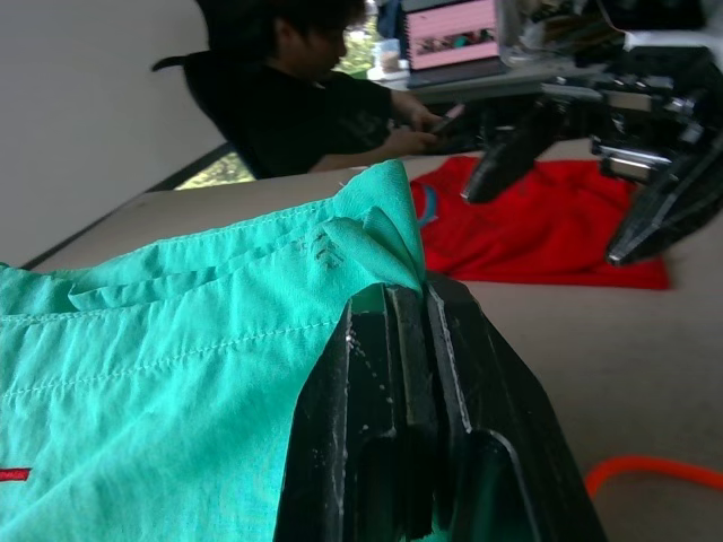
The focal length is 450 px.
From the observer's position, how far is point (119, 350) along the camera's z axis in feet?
0.417

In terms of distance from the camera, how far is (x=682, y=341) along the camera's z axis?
255 mm

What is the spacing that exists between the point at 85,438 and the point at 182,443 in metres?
0.038

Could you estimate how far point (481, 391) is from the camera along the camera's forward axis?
0.061 metres

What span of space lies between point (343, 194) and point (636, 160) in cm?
13.6

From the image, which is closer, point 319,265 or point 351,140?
point 319,265

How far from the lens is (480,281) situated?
0.348m

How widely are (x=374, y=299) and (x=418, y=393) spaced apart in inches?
0.79

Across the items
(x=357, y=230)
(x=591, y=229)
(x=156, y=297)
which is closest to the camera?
(x=357, y=230)

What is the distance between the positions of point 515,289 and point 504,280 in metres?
0.013

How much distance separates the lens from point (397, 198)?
0.108 m

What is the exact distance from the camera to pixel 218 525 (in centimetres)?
9.5

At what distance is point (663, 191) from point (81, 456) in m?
0.204

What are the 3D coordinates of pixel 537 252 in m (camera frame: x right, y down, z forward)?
(0.139, -0.013, 0.352)

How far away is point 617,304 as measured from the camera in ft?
0.962

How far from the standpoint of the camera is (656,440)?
208mm

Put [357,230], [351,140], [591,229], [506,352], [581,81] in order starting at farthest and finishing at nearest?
[351,140]
[591,229]
[581,81]
[357,230]
[506,352]

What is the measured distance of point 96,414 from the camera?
12.0 cm

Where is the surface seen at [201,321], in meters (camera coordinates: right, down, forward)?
(-0.044, 0.014, 0.123)

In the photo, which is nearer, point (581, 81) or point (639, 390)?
point (581, 81)

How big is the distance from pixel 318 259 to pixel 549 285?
26.3 cm

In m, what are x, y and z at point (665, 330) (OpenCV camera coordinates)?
(0.183, 0.037, 0.265)
